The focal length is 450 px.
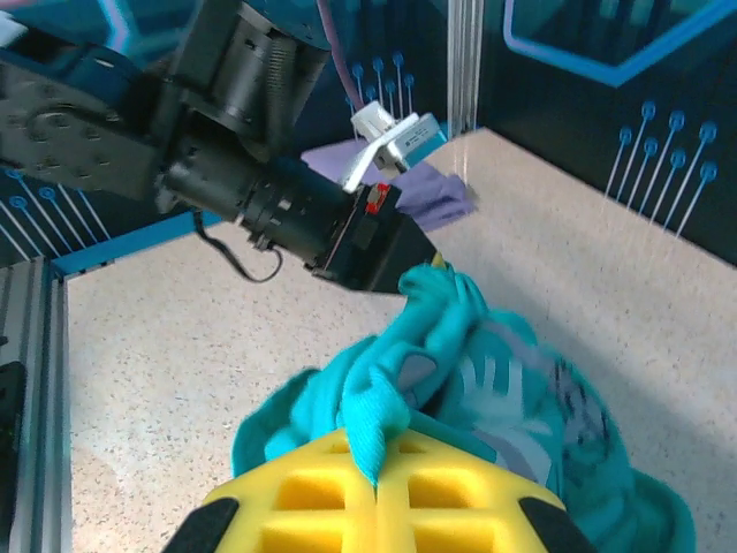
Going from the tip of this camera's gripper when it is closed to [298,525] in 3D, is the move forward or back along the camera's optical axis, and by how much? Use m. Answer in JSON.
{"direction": "back", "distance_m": 0.035}

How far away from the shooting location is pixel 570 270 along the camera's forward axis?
0.525 m

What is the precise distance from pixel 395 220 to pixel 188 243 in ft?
1.440

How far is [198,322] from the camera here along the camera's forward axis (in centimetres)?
52.5

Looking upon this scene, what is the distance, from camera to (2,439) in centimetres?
42.1

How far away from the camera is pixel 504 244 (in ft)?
1.868

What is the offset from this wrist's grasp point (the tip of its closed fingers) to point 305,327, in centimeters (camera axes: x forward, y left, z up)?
(40.9, 7.3, -1.7)

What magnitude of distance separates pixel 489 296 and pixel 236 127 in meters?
0.355

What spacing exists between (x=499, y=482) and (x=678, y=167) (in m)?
0.592

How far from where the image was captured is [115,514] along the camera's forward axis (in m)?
0.372

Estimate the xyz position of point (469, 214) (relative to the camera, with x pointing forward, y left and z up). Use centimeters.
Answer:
(62.0, -13.6, 9.1)

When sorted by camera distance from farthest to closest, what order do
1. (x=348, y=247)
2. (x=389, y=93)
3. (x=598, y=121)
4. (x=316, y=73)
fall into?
1. (x=389, y=93)
2. (x=598, y=121)
3. (x=348, y=247)
4. (x=316, y=73)

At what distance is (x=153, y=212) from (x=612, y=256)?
0.647 metres

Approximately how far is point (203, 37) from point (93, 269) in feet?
1.774

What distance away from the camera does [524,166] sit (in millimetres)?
697

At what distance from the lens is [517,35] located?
0.666m

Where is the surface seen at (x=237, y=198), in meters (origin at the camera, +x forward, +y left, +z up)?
(0.266, 0.078, 0.049)

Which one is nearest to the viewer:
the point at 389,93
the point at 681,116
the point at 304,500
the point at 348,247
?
the point at 304,500

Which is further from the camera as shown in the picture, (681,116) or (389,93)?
(389,93)

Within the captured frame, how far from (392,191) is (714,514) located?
334mm

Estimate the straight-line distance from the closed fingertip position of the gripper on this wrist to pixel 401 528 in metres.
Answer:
0.037

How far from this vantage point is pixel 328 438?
0.083 m

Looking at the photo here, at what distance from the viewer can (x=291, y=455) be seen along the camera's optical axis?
7.6 cm

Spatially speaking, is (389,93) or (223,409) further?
(389,93)

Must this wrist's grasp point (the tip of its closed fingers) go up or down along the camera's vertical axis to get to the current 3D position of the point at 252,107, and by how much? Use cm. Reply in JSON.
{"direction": "up", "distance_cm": 12.5}

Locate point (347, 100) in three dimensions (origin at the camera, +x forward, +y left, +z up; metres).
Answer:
(0.734, 0.038, 0.294)

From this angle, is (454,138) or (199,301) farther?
(454,138)
